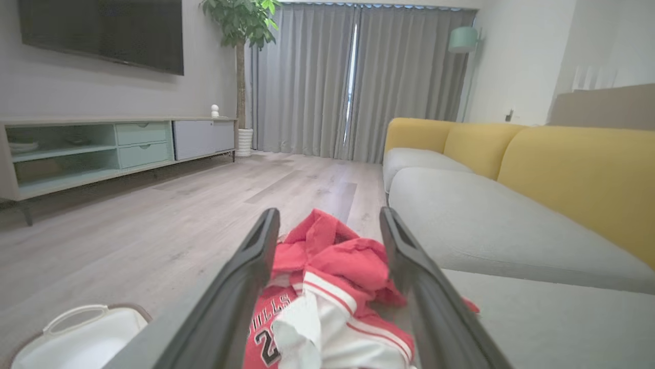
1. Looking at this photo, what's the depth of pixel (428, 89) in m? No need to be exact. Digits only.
3.3
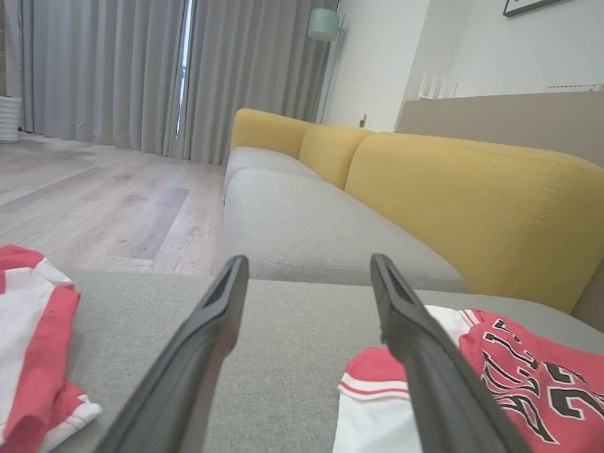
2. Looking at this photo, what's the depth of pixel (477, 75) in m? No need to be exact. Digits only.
1.7
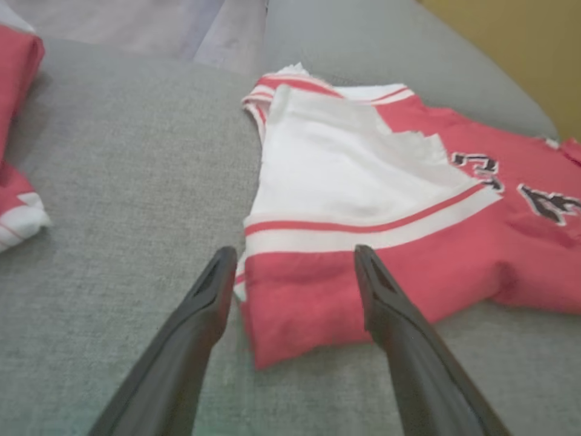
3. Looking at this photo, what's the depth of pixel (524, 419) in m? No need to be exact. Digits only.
0.1
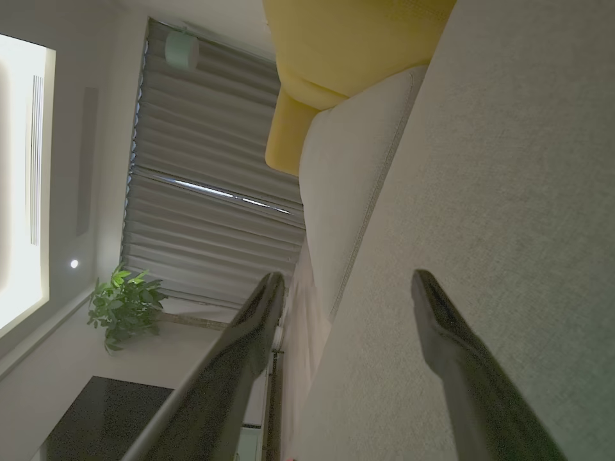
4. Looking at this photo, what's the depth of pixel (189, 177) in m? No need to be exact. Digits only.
3.7
